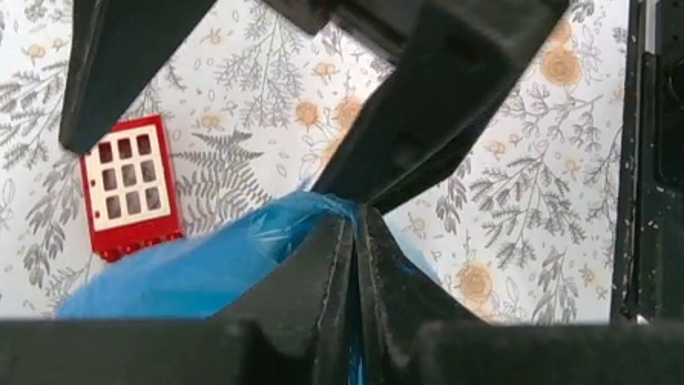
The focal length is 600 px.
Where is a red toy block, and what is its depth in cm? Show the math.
Location: (129, 178)
Endpoints: (84, 197), (173, 181)
Size in the image = sqrt((173 - 84)^2 + (197 - 181)^2) = 90 px
Physical size: about 6.4 cm
Depth = focal length * physical size / size in the image = 600 * 6.4 / 90 = 42.7 cm
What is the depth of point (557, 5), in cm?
10.3
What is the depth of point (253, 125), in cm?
50.9
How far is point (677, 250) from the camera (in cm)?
51.5
